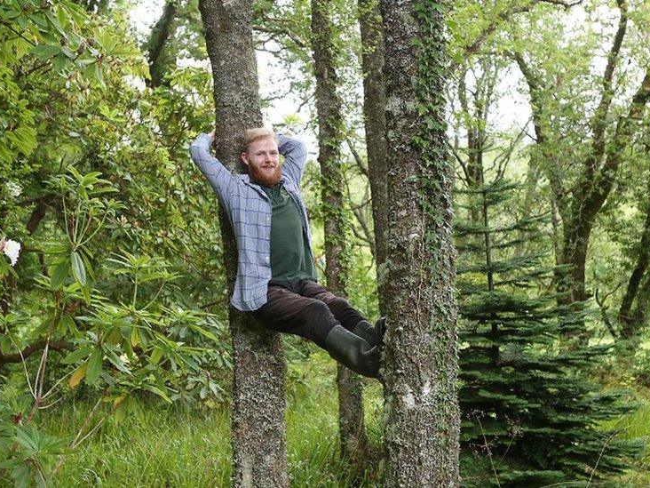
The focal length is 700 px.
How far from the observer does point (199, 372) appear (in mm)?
6442

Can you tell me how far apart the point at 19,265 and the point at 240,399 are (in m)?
4.07

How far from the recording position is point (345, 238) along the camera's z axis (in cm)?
658

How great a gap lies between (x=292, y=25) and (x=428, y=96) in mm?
4988

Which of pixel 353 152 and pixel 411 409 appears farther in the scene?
pixel 353 152

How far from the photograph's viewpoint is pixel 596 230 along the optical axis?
1647cm

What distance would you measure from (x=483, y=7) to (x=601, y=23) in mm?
4927

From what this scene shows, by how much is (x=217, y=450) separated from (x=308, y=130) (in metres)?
6.19

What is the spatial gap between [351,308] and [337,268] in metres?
2.34

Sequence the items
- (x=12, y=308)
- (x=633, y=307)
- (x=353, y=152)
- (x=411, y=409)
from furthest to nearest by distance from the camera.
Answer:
(x=633, y=307), (x=353, y=152), (x=12, y=308), (x=411, y=409)

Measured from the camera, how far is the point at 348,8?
7.72m

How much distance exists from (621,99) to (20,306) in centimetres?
1028

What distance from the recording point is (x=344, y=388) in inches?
240

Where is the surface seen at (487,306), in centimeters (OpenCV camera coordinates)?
(134, 51, 577)

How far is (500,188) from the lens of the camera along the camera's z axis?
597cm

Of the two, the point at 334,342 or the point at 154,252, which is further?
the point at 154,252

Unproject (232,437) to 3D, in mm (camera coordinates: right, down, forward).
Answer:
(-513, 1072, 3882)

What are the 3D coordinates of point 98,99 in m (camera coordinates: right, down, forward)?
(-2.02, -1.29, 6.27)

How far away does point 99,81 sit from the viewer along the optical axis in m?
3.50

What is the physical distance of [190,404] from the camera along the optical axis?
6.87 metres

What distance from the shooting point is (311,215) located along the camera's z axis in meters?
6.74

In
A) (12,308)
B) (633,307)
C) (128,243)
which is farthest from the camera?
(633,307)

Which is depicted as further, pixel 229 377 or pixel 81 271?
pixel 229 377
